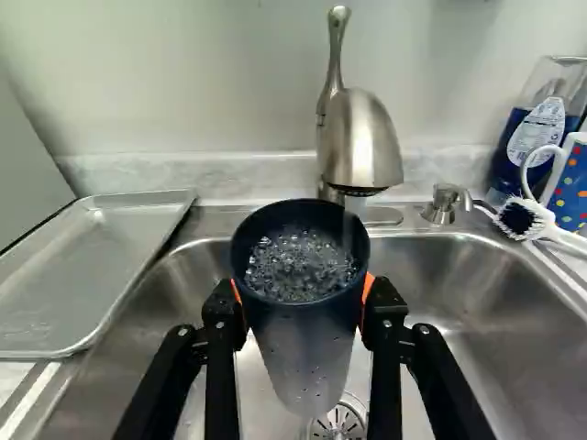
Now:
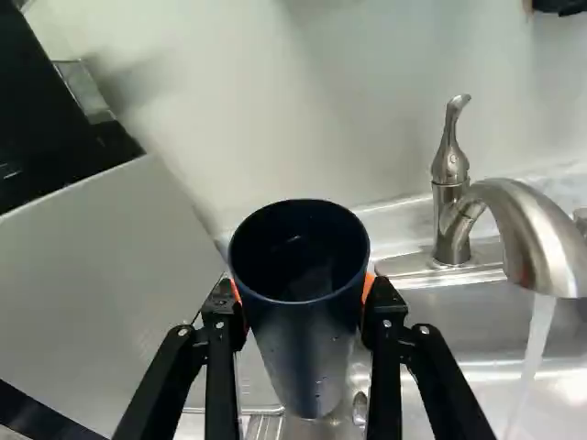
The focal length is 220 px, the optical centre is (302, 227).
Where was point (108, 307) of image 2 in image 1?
out of view
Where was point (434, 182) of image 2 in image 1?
[318, 124]
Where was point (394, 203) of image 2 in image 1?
[289, 153]
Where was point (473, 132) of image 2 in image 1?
[368, 91]
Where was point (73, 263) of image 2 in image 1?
out of view
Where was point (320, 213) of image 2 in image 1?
moved
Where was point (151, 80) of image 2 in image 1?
out of view
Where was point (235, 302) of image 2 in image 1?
on the gripper
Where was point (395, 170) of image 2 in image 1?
[293, 117]
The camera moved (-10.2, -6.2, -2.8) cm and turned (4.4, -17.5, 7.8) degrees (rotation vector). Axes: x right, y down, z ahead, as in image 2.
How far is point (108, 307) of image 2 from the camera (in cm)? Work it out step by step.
Same point in image 1: out of view, so can't triangulate
Depth ≈ 29.7 cm
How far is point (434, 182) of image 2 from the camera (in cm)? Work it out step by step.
Same point in image 1: (318, 124)
Lens distortion: small
With the camera's turn undone = (318, 124) rotated by (-4.4, 17.5, -7.8) degrees = (373, 133)
Shift in x = 373 - 434 = -61 px
Pixels from centre = 373 - 302 = 71 px
Depth = (focal length × move right - pixels from centre × move ahead) / shift = (220 × (-10.2) - 71 × (-2.8)) / (-61) = (-2244 - (-198.8)) / (-61) = -2045.2 / (-61) = 33.5 cm
